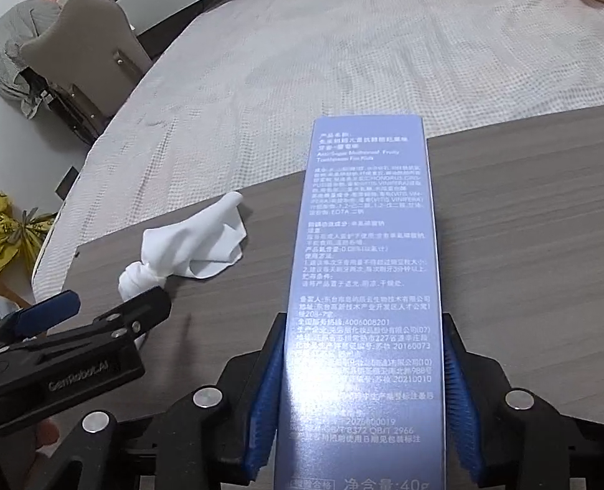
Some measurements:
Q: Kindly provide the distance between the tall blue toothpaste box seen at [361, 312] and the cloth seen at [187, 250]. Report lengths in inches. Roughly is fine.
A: 6 in
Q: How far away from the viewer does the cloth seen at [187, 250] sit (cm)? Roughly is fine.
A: 23 cm
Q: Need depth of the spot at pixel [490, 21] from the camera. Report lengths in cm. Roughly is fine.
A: 46 cm
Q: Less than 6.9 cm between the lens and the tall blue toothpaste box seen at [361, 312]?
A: No
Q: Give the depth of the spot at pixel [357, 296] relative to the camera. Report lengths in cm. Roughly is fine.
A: 11 cm
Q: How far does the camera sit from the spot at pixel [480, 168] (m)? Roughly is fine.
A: 0.19 m
